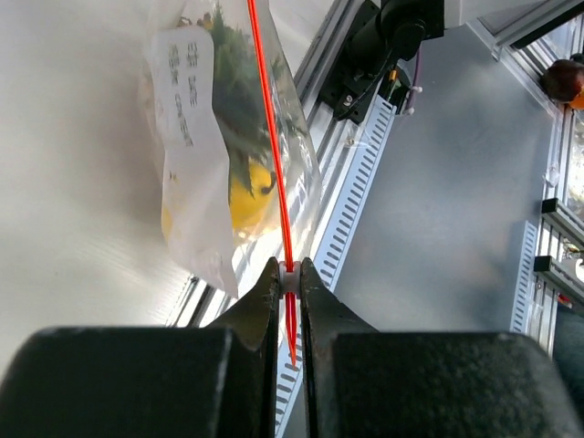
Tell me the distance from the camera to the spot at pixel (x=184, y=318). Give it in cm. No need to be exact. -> About 34 centimeters from the camera.
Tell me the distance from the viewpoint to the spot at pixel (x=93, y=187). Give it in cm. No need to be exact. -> I'd estimate 32 centimeters.
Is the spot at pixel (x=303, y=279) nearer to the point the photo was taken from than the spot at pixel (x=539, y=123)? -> yes
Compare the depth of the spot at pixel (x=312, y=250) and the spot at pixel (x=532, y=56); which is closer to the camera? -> Looks like the spot at pixel (x=312, y=250).
